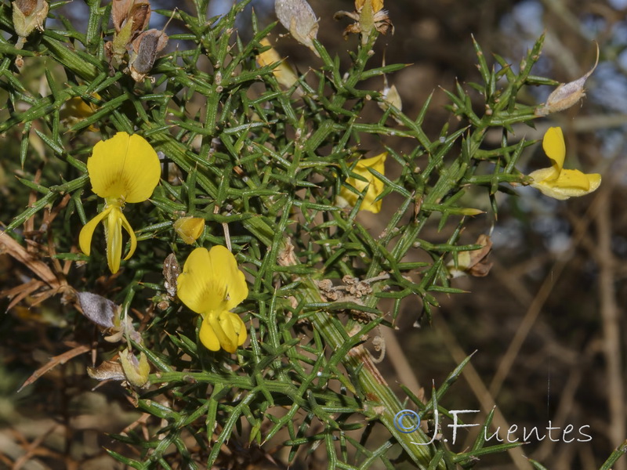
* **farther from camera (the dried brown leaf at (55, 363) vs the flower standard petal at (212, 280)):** the dried brown leaf
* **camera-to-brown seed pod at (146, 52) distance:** 11.2cm
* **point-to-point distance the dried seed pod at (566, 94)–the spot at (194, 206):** 5.3cm
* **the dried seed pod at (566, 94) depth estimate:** 12.9cm
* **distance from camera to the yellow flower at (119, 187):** 11.3cm
